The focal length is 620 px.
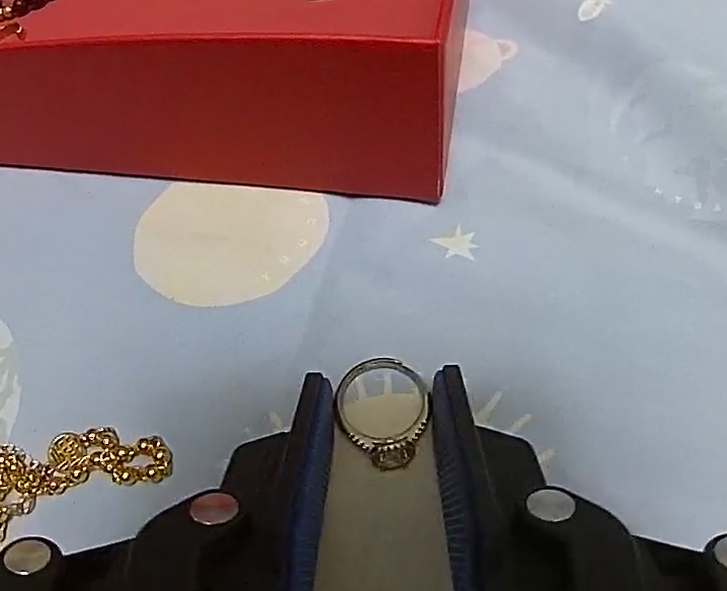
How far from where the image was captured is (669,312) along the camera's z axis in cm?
13.4

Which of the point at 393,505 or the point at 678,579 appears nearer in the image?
the point at 678,579

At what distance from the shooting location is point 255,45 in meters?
0.118

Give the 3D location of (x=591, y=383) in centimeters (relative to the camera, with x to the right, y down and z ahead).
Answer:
(4.9, 2.0, 12.8)

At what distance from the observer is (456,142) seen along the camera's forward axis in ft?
0.540

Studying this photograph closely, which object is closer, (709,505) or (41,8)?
(709,505)

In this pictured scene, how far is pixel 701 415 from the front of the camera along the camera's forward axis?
12.1cm

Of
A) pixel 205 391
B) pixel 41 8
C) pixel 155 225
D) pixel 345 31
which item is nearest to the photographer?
pixel 205 391

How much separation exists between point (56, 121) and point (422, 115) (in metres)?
0.101

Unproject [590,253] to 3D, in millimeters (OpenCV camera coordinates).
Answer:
(55, -9, 144)

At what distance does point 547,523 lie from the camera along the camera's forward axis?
0.254ft

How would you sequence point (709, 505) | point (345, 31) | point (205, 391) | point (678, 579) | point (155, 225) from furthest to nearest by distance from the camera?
1. point (345, 31)
2. point (155, 225)
3. point (205, 391)
4. point (709, 505)
5. point (678, 579)

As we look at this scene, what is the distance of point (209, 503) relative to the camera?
0.083 meters

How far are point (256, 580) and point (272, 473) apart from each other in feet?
0.072

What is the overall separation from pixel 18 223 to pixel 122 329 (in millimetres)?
56

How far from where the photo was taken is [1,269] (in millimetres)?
157

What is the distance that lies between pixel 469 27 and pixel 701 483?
15.2cm

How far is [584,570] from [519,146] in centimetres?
12.1

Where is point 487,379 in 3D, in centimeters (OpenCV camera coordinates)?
(2.6, 1.8, 13.1)

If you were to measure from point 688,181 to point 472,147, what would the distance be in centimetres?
6.0

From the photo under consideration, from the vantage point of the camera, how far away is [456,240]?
150mm

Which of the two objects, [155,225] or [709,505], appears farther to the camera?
[155,225]

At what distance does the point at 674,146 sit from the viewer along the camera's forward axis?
0.509 ft
